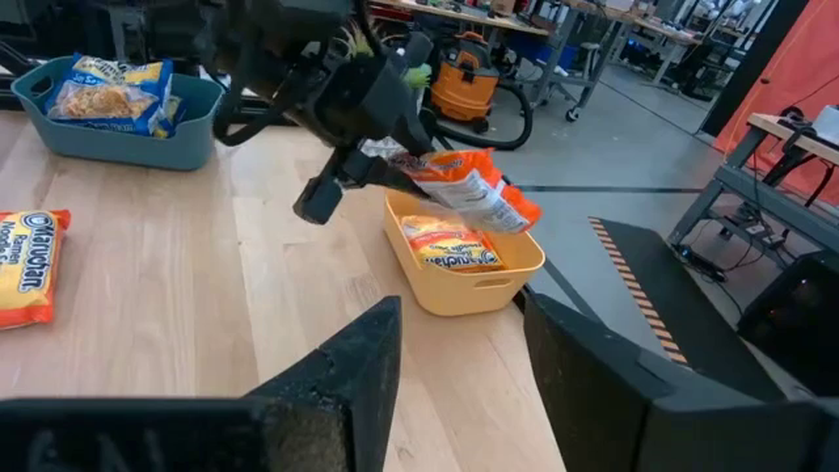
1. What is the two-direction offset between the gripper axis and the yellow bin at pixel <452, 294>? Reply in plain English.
The gripper should go 2.1 cm to the right and 14.7 cm down.
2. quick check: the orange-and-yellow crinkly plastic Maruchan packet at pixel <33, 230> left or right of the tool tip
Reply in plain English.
That's left.
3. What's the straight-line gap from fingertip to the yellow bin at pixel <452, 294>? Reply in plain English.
About 32.2 cm straight-line.
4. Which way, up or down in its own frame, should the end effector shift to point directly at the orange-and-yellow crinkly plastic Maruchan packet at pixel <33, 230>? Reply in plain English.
It's down in the gripper's frame.
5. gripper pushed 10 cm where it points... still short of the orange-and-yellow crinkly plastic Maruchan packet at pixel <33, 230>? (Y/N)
Y.
